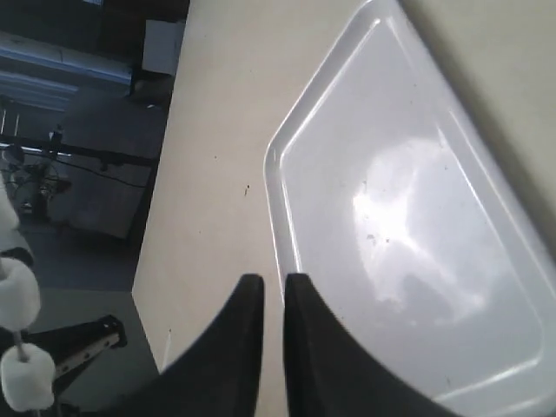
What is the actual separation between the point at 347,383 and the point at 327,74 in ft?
0.949

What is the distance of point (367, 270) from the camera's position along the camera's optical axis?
0.253 metres

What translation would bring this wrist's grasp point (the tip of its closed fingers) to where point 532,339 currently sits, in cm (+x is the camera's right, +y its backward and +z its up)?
(9.7, -4.4, -2.5)

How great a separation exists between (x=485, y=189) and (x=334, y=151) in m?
0.130

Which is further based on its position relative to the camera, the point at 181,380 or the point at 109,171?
the point at 109,171

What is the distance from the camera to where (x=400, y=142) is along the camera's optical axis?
24.7cm

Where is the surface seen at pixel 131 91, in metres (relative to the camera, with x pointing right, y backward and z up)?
(-0.692, -2.050, 0.470)

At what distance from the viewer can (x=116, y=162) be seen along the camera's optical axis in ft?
5.086

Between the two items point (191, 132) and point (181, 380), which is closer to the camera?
point (181, 380)

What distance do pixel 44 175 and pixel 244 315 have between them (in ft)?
9.265

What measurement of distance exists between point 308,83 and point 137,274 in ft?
2.402

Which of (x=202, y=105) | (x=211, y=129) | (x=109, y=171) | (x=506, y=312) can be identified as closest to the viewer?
(x=506, y=312)

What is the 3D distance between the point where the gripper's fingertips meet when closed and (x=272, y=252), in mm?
253

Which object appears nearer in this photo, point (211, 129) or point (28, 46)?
point (211, 129)

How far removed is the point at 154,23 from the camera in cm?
166.5

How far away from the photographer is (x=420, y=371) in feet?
0.684

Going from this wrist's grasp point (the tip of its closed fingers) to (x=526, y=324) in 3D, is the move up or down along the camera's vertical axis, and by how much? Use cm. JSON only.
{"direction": "down", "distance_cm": 2.0}

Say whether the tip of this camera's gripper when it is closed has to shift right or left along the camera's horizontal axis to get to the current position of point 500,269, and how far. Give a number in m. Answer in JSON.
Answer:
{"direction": "right", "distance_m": 0.094}

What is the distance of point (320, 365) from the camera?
0.074 metres

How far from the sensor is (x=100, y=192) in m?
1.753

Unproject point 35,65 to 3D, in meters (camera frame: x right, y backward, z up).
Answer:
(-1.240, -2.218, 0.640)

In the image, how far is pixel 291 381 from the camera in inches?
3.91

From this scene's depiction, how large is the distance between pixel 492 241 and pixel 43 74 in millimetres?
2520

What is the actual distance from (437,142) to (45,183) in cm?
271.4

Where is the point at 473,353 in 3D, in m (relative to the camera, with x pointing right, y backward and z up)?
(0.084, -0.186, -0.070)

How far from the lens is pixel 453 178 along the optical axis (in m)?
0.210

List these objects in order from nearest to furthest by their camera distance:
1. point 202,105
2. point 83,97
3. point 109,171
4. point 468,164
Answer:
point 468,164 < point 202,105 < point 109,171 < point 83,97
